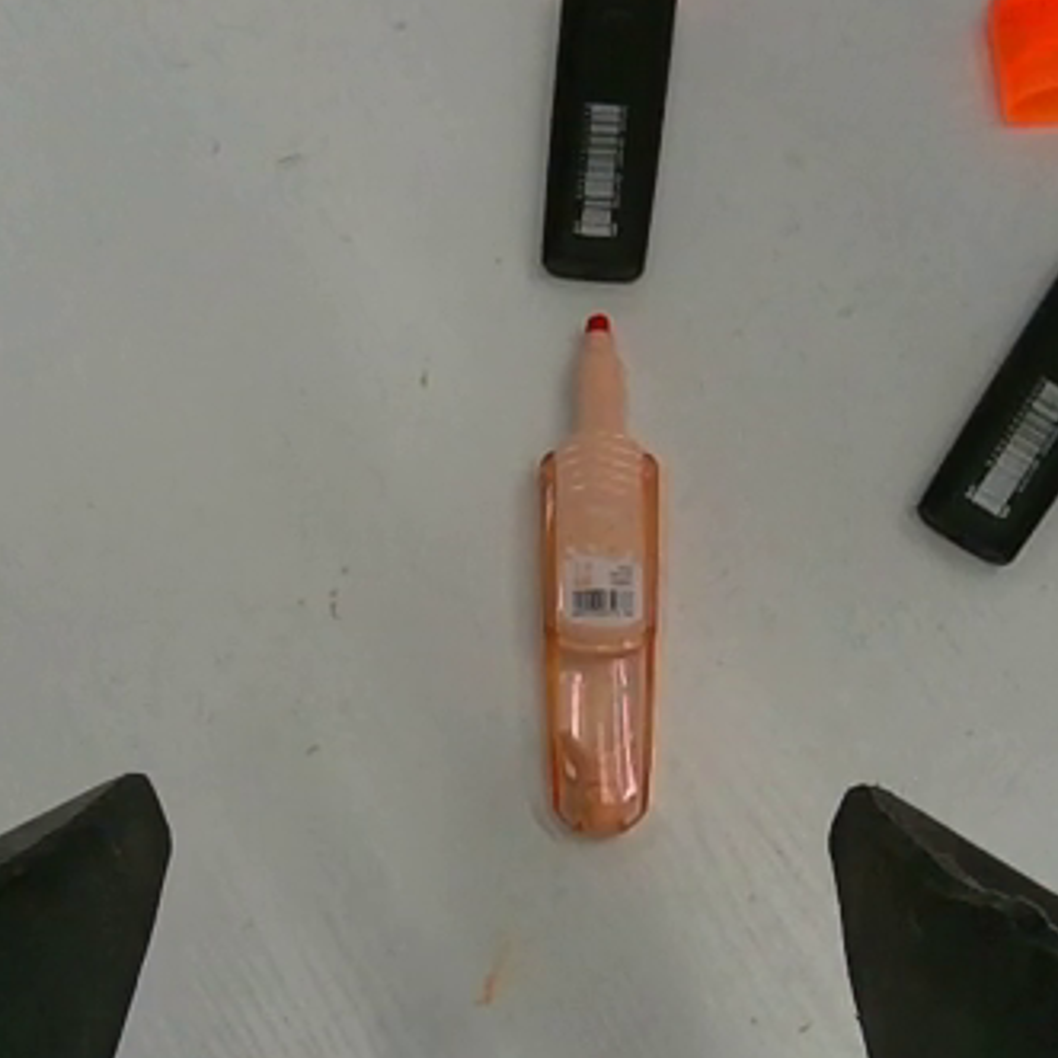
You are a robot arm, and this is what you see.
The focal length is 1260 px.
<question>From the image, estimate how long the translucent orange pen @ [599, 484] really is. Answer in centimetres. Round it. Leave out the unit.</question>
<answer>12</answer>
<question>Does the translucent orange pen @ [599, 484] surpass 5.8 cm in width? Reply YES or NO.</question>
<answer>NO</answer>
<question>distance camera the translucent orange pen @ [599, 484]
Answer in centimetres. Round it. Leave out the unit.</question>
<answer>27</answer>
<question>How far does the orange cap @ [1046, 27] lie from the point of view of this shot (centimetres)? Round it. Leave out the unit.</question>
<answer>29</answer>
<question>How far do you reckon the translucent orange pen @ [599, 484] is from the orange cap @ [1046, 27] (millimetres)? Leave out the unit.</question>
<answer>154</answer>
